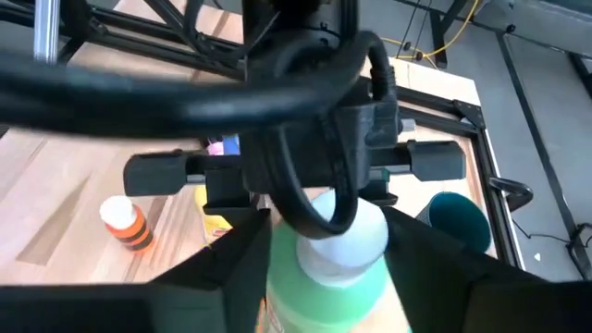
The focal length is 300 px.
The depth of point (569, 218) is 1699 mm.
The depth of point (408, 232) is 83 mm.
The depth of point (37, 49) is 442 mm.
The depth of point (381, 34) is 2323 mm.
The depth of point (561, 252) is 1564 mm.
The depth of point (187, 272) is 61 mm.
